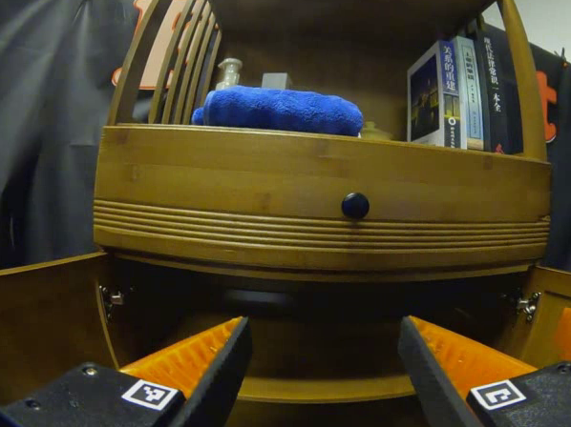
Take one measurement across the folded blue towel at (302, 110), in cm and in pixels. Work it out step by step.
Actual span ≈ 17.0 cm
Edge pixels: (204, 104), (362, 115)
Span in the image = √((362 − 204)² + (115 − 104)²) = 158 px
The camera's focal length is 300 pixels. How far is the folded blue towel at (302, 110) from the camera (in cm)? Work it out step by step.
Distance = focal length × actual span ÷ span in the image = 300 × 17.0 ÷ 158 = 32.3 cm
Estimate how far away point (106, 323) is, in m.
0.238
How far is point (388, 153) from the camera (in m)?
0.290
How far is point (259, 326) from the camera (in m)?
0.501
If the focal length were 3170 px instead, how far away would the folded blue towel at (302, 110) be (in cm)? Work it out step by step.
Distance = focal length × actual span ÷ span in the image = 3170 × 17.0 ÷ 158 = 341.1 cm
